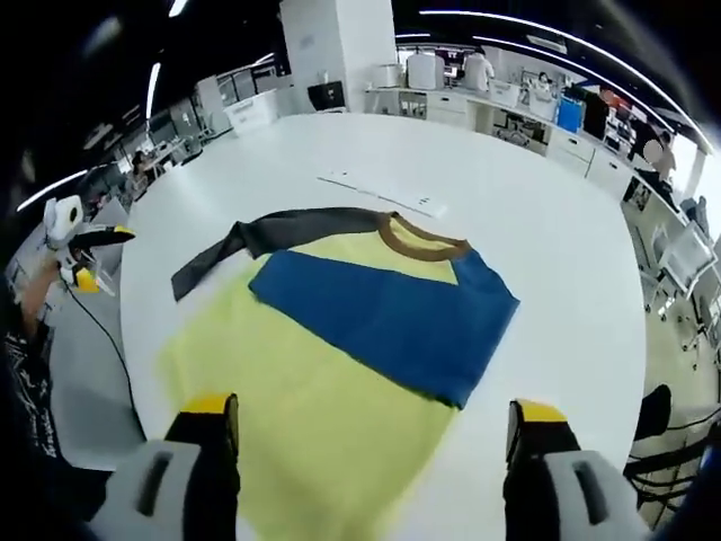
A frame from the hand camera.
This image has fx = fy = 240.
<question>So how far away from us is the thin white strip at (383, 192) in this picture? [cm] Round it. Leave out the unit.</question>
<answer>42</answer>
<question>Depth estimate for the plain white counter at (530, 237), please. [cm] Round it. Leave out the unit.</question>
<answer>33</answer>
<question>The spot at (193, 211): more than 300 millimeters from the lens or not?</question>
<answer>Yep</answer>
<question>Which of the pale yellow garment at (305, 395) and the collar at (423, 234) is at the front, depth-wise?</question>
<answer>pale yellow garment</answer>
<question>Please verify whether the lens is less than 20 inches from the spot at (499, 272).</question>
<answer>Yep</answer>
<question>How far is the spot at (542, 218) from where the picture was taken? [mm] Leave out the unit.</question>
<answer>357</answer>
